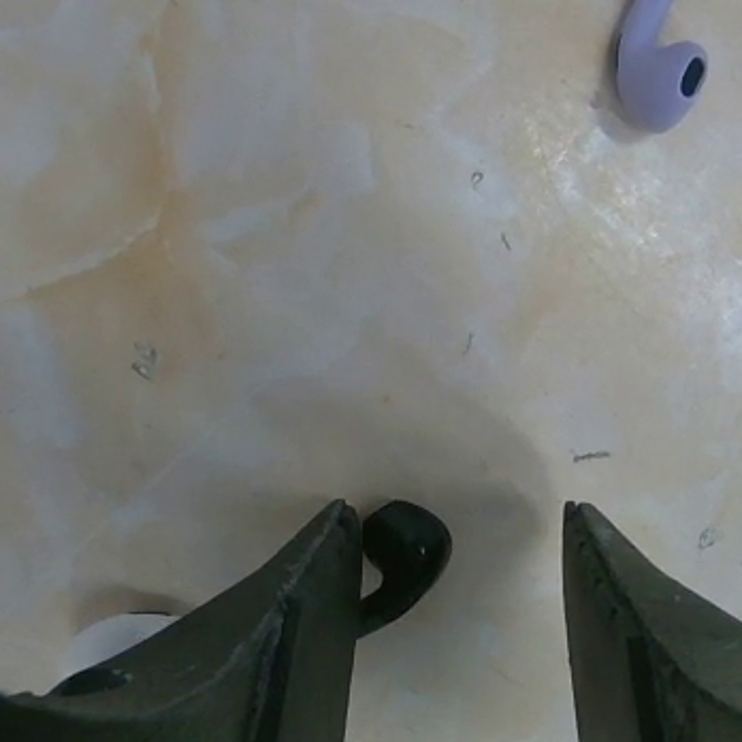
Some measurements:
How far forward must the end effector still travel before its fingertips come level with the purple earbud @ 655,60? 2.1 inches or so.
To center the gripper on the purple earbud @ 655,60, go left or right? My answer: right.
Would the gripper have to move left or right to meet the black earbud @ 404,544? Left for the black earbud @ 404,544.
